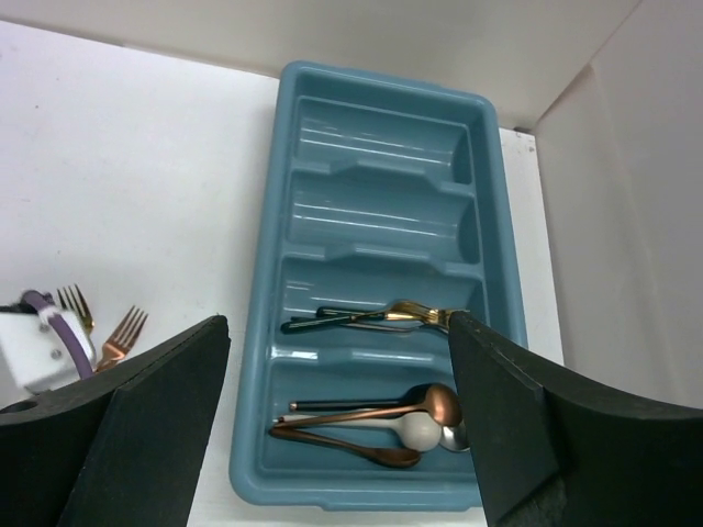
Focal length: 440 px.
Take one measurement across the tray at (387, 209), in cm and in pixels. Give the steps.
Actual size ≈ 29.2 cm
Edge pixels: (254, 279), (523, 316)
Size in the image = √((523 − 254)² + (316 − 279)²) = 272 px
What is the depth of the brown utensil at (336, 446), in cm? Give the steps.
Actual size ≈ 15.3 cm
Edge pixels: (271, 435), (418, 461)
Size in the image = √((418 − 271)² + (461 − 435)²) = 149 px
Distance from the camera = focal length × actual size ÷ size in the image = 440 × 15.3 ÷ 149 = 45.2 cm
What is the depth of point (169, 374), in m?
0.10
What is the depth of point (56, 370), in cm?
27.8
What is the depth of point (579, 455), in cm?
6.3
